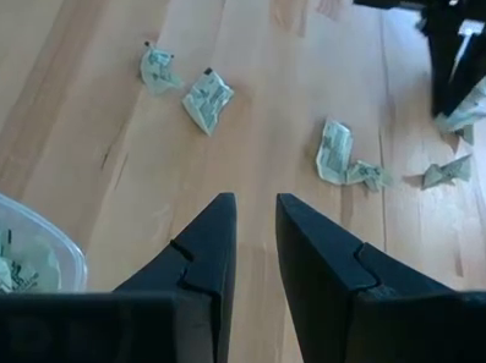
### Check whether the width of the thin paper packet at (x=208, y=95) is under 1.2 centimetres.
no

